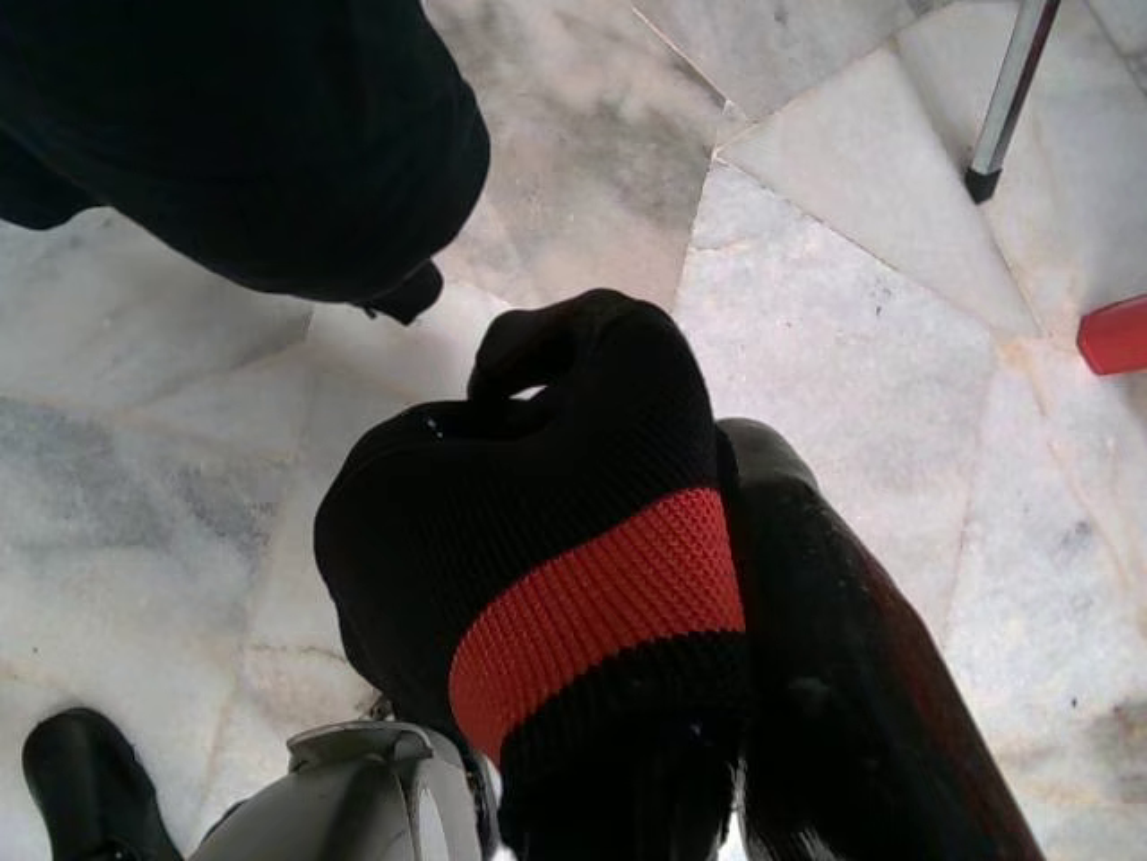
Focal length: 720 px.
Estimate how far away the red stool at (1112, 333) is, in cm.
68.8
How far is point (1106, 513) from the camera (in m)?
0.694
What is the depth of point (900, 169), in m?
0.701
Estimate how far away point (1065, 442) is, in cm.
69.6
